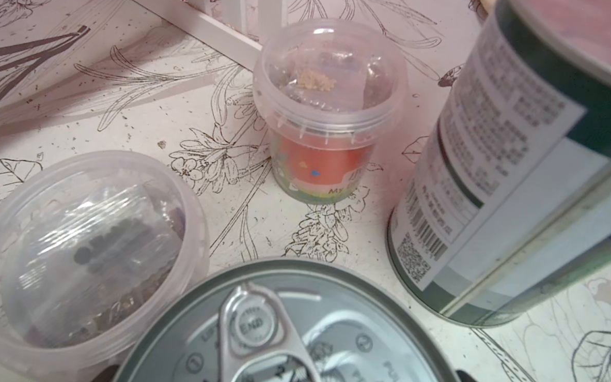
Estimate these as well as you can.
* **farther of the spot at (226, 57) and the spot at (225, 153):** The spot at (226, 57)
* **the spot at (96, 131) camera range:** 0.207m
* **camera depth of the spot at (167, 58):** 0.247m
* **point-to-point distance the spot at (167, 58)–the spot at (236, 13):** 0.066m
* **distant one of the spot at (236, 13), the spot at (472, 262):** The spot at (236, 13)
* **the spot at (328, 115) distance from lens:** 0.133m
* **the spot at (225, 153) to the spot at (96, 131) straight line:** 0.082m
